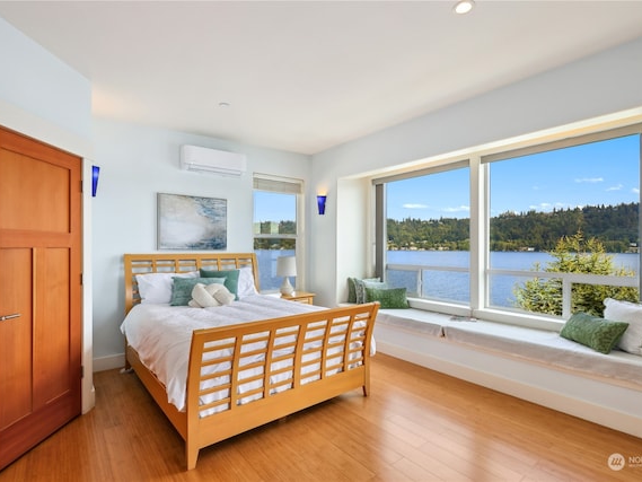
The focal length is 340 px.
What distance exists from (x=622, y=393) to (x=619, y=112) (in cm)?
205

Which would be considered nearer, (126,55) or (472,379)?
(126,55)

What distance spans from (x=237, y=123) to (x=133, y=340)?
257cm

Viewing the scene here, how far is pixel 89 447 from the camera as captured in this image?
2.31 metres

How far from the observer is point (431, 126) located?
373 cm

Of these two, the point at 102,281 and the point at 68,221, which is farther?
the point at 102,281

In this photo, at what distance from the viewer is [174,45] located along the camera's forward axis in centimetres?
245

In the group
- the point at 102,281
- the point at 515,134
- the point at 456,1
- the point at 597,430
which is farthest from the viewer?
the point at 102,281

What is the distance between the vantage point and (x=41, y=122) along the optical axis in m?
2.33

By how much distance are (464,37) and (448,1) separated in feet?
1.36

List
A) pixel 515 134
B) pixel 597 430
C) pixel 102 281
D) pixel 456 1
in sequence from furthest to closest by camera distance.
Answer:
pixel 102 281 > pixel 515 134 > pixel 597 430 > pixel 456 1

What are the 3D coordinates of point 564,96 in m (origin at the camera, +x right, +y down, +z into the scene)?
(1.99, -1.18, 2.71)

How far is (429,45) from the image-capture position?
94.9 inches

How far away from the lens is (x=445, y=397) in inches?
117

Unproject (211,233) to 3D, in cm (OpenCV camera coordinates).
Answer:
(-144, -10, 453)

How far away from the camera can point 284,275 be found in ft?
15.6

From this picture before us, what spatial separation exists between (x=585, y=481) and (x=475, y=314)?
2.05 metres

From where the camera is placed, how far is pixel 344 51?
2.50m

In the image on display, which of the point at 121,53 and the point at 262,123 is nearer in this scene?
the point at 121,53

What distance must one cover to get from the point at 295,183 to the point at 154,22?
337 cm

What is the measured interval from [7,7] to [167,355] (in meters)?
2.31

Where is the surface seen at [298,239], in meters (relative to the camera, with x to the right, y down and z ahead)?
(-0.36, -0.02, 5.47)

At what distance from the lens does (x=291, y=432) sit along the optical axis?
2.44 metres
